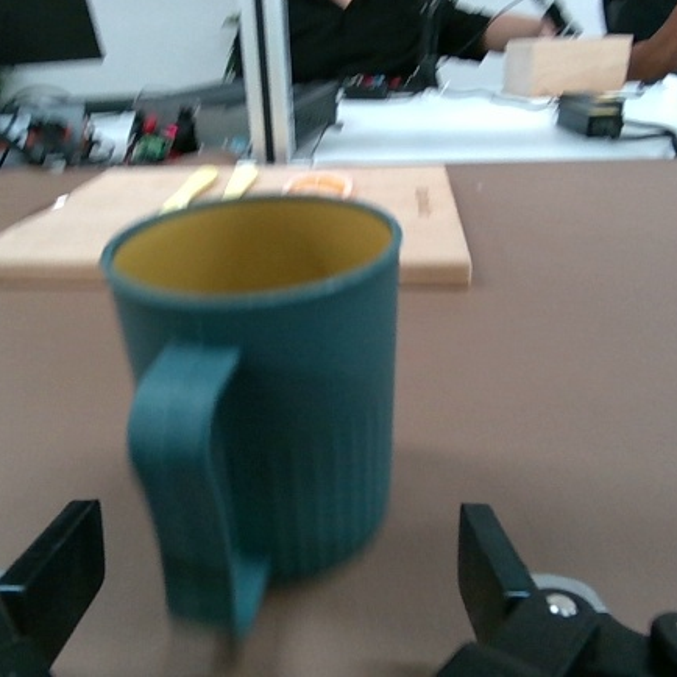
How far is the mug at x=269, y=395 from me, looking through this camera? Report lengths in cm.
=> 14.2
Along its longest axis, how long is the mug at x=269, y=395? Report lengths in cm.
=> 11.9
